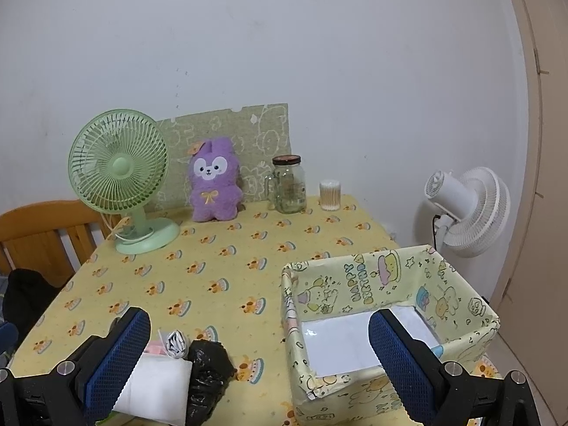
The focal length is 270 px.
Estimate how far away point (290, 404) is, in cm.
23.8
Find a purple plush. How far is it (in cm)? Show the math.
Location: (213, 169)
Edges: (190, 181), (237, 177)
Span in pixels = sqrt((237 - 190)**2 + (181 - 177)**2) = 47 px
Real span ~ 12.6 cm
Distance from the camera = focal length * real span / span in pixels = 270 * 12.6 / 47 = 72.4 cm
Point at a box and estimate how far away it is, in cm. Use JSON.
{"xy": [414, 277], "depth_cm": 30.4}
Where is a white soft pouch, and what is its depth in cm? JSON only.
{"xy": [155, 391], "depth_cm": 20.9}
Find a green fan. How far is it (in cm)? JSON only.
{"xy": [119, 159], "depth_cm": 44.5}
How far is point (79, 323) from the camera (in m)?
0.365
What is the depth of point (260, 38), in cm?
58.3
